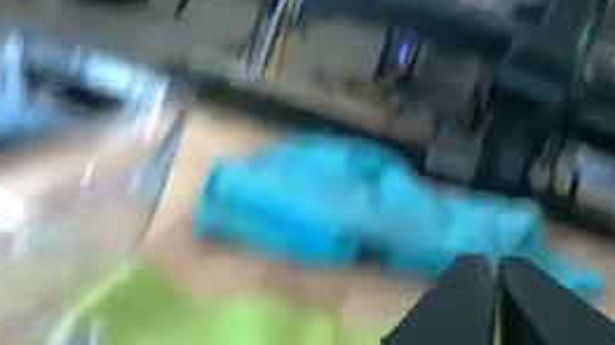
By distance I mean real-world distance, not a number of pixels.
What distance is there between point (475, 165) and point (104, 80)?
366 mm

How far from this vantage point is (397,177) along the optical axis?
58.3 cm

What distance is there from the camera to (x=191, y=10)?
373.0 centimetres

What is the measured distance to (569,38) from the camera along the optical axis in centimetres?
66.6

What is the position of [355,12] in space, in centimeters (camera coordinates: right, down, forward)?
(6.8, -21.6, 102.7)

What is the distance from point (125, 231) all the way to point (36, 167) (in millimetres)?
64

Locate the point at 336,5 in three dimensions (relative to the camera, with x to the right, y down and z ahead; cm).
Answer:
(4.3, -22.6, 103.4)

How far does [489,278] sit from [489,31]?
91.5 centimetres

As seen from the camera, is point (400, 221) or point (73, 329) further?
point (400, 221)

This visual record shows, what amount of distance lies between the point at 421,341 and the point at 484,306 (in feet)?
0.04

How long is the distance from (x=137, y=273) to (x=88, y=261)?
0.084 ft

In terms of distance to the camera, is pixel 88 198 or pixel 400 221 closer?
pixel 88 198

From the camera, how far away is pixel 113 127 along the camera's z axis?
0.51 m

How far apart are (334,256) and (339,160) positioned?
0.11 metres

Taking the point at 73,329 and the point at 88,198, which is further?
the point at 88,198

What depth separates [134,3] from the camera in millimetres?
3606

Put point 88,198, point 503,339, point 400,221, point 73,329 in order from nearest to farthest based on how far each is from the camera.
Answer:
point 503,339 < point 73,329 < point 88,198 < point 400,221

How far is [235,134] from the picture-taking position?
2.380 feet

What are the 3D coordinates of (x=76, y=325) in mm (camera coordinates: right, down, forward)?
(-104, 70, 370)

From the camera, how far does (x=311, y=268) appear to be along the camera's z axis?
49.1 cm

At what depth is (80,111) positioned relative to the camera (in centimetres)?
53.5

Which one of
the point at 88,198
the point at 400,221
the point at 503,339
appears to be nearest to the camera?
the point at 503,339

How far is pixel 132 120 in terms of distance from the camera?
1.720ft
